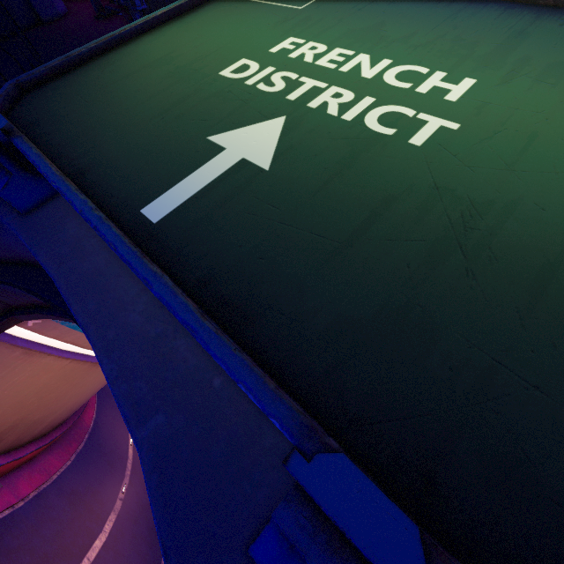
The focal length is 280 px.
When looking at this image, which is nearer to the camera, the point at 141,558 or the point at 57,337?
the point at 57,337

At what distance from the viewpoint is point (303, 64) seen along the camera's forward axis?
3443 millimetres

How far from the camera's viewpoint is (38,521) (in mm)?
15039

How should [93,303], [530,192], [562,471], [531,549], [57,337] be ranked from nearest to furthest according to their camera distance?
[531,549] < [562,471] < [530,192] < [93,303] < [57,337]

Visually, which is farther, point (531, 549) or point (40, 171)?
point (40, 171)

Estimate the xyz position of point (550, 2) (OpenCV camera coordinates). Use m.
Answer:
(3.22, -3.35, 3.38)

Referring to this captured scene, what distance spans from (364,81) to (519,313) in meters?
2.82

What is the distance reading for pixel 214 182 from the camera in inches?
99.4

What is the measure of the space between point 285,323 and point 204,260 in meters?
0.80

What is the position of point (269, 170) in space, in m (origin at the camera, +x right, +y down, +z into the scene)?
(-0.11, -0.99, 2.52)

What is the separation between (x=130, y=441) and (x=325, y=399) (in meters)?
35.2

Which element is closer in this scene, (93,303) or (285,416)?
(285,416)

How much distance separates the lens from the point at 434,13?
3.69 meters

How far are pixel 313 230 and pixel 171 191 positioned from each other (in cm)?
138

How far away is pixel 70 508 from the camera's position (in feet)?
56.5

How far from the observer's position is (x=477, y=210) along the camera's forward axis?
6.57 feet

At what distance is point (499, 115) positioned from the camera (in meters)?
2.49

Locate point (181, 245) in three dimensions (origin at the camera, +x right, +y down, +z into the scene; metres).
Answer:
(-0.78, -0.28, 2.19)

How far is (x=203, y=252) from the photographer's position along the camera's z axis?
6.98 ft

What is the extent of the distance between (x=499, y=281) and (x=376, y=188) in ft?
3.51

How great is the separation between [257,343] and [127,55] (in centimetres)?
514

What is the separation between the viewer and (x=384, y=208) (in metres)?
2.12

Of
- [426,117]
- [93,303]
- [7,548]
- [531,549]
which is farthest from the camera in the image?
[7,548]
